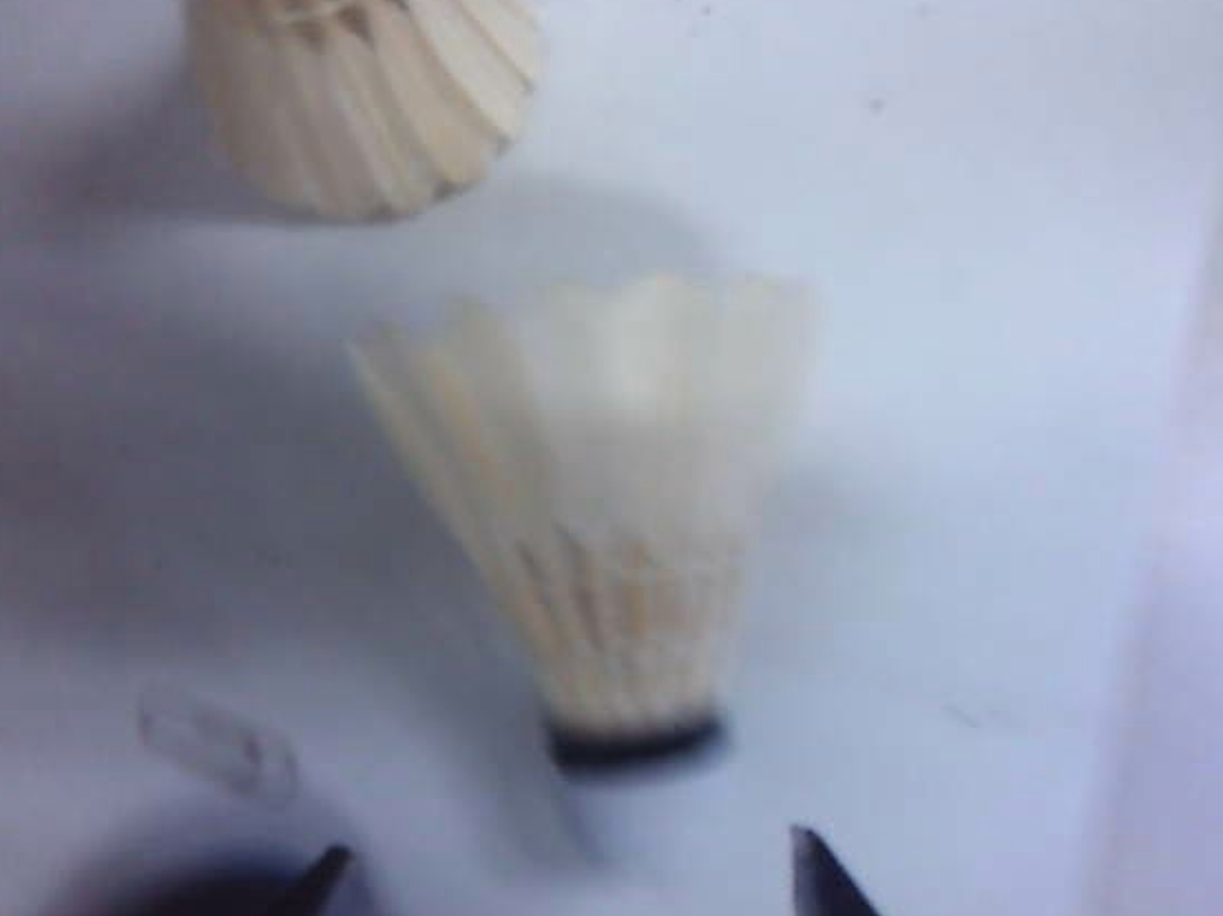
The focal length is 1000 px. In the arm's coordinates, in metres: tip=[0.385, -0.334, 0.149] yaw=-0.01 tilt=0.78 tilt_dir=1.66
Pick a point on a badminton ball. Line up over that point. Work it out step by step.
Badminton ball: pixel (370, 58)
Where the gripper would land: (657, 817)
Error right in the picture ≈ -0.041 m
Error up in the picture ≈ 0.110 m
Picture right, in the arm's axes = (cos(yaw), sin(yaw)) = (cos(-0.01), sin(-0.01)) = (1.000, -0.010)
Picture up, in the arm's axes = (-sin(yaw), cos(yaw)) = (0.010, 1.000)
Move = error right × picture right + error up × picture up = -0.041 × (1.000, -0.010) + 0.110 × (0.010, 1.000) = (-0.040, 0.110) m
Goal = tip + move = (0.385, -0.334) + (-0.040, 0.110) = (0.345, -0.224) m
Distance to move = √((-0.040)² + 0.110²) = 0.117 m
Lined up before moving (within 0.02 m)? 0.117 ≥ 0.02, so no
